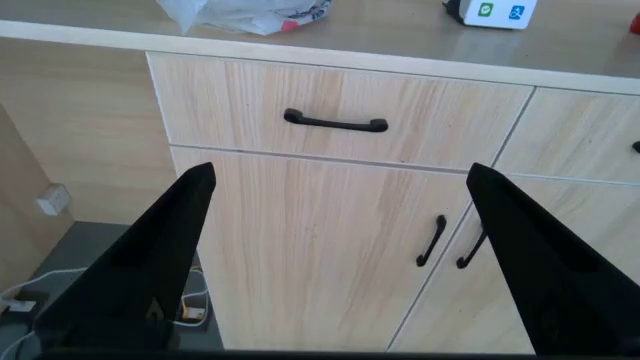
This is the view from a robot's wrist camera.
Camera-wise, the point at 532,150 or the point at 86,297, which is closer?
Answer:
The point at 86,297
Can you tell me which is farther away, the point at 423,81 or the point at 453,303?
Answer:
The point at 453,303
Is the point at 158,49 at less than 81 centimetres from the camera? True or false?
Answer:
True
